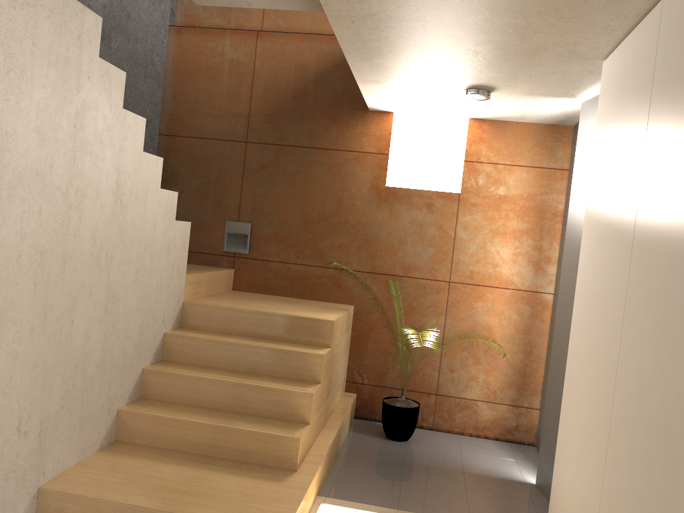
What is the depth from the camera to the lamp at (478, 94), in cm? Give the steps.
Edges: (465, 93), (490, 95)
Real size across the line of sight ≈ 16.8 cm
Size in the image = √((490 - 465)² + (95 - 93)²) = 25 px
Focal length ≈ 590 px
Distance = focal length · real size / size in the image = 590 · 16.8 / 25 = 396.5 cm
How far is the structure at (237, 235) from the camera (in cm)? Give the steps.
Edges: (238, 221), (235, 253)
Real size across the line of sight ≈ 26.7 cm
Size in the image = √((238 - 235)² + (253 - 221)²) = 32 px
Distance = focal length · real size / size in the image = 590 · 26.7 / 32 = 492.3 cm
